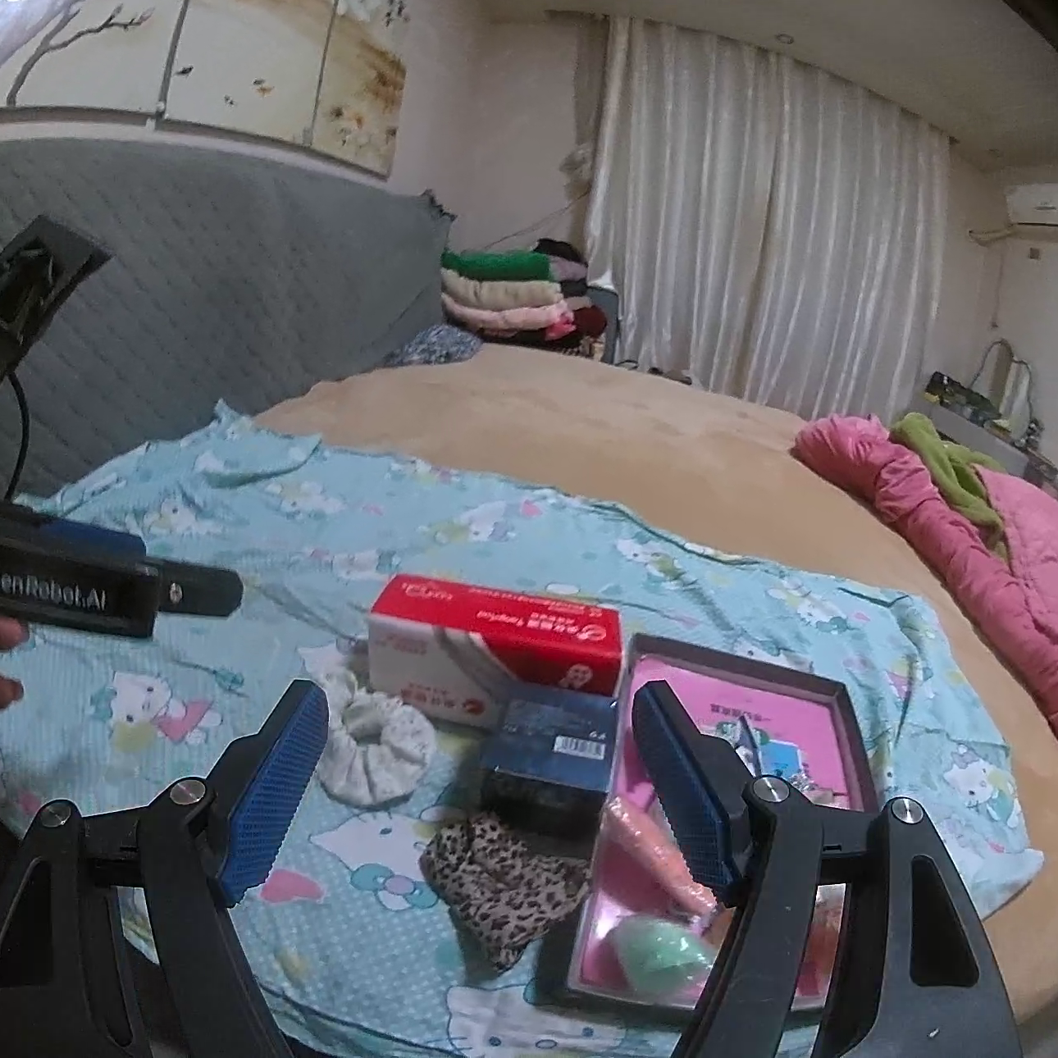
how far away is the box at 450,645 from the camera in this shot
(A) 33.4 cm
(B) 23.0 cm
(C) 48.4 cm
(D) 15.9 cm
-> A
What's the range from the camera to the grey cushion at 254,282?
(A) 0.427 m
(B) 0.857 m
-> B
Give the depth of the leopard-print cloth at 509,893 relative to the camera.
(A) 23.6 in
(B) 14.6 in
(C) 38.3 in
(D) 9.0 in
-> D
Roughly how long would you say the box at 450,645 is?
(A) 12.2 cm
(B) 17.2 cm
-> B
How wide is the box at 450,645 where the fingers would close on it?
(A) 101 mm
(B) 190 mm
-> A
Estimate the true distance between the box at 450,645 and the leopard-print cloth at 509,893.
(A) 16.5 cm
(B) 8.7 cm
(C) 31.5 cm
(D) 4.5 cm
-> A
